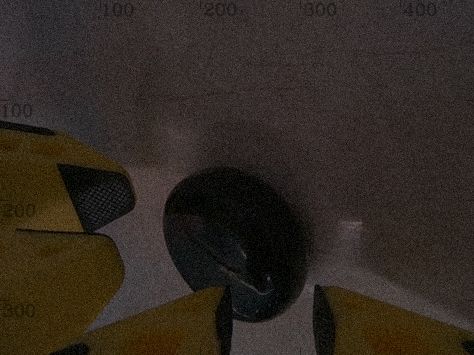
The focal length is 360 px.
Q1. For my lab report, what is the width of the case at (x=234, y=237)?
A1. 4.6 cm

